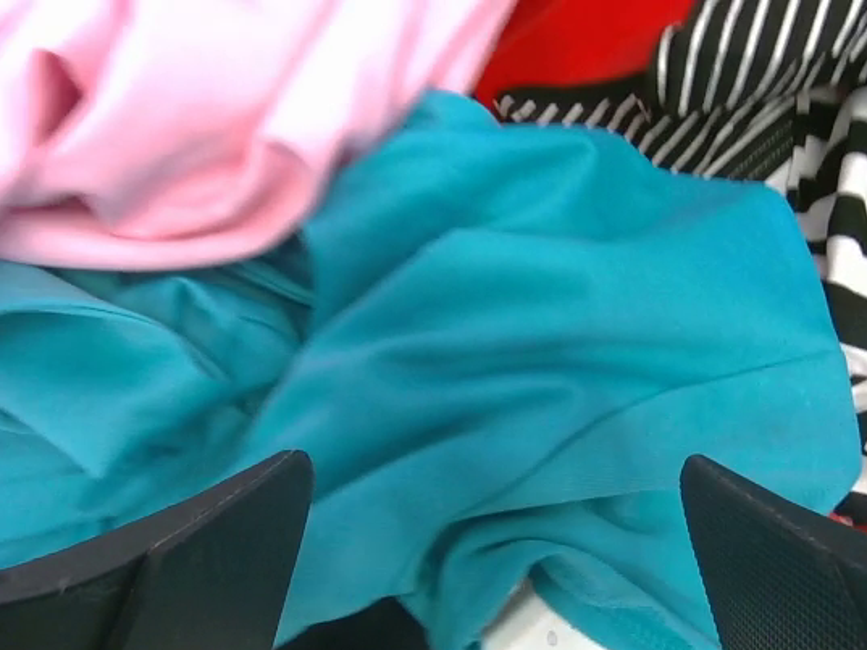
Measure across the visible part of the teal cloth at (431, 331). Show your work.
Physical span ≈ 15.1 cm
Opposite edges: (388, 593), (470, 102)
Apparent span = √((470 − 388)² + (593 − 102)²) = 498 px
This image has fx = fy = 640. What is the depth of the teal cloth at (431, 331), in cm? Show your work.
Distance = focal length × physical span / apparent span = 640 × 15.1 / 498 = 19.4 cm
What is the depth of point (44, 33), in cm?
14.6
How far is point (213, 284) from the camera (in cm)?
20.1
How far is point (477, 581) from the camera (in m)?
0.183
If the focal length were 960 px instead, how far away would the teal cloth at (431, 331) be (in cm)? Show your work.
Distance = focal length × physical span / apparent span = 960 × 15.1 / 498 = 29.1 cm
